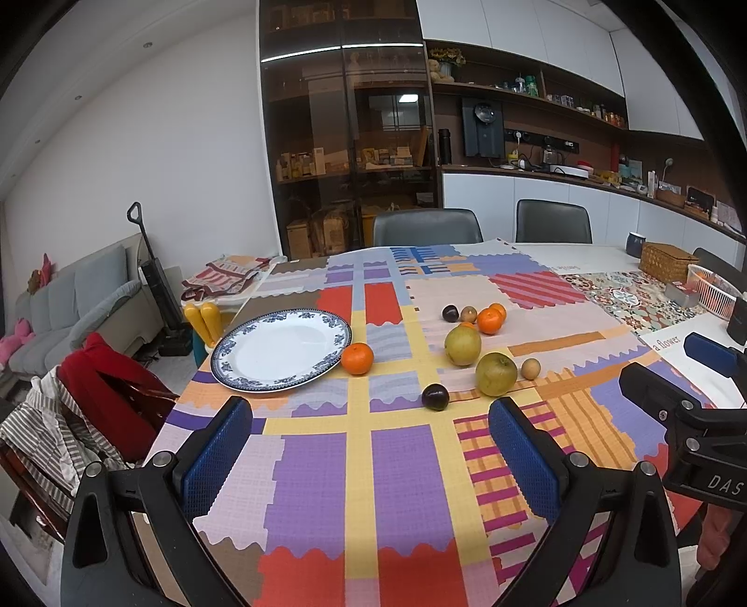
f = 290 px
the orange near (356, 361) width - 40 mm.
the blue-and-white plate distance to camera - 412 mm.
distance from camera to the small tan fruit near (530, 367) - 305 mm.
depth to the orange near (356, 361) - 342 mm.
